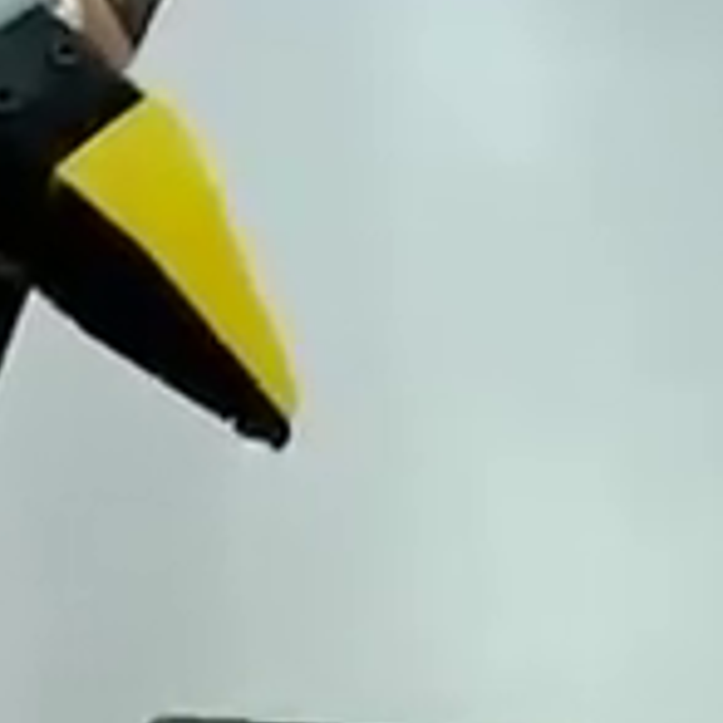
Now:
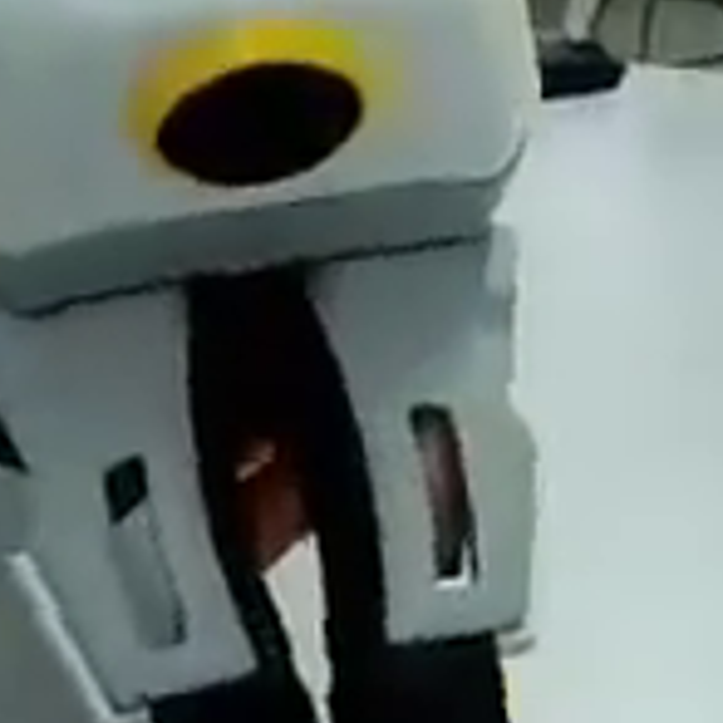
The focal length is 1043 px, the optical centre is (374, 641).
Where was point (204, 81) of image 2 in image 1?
moved
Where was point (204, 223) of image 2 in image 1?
moved
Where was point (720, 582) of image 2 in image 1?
[604, 334]
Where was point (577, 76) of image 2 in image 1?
out of view
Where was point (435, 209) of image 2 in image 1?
moved
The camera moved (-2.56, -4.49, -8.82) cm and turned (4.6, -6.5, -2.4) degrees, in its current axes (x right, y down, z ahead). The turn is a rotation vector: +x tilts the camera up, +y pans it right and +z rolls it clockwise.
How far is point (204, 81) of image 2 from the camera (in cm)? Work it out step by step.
Same point in image 1: it moved, so can't triangulate
Depth ≈ 8.7 cm
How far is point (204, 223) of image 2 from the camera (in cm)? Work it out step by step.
Same point in image 1: it moved, so can't triangulate
Depth ≈ 11.5 cm
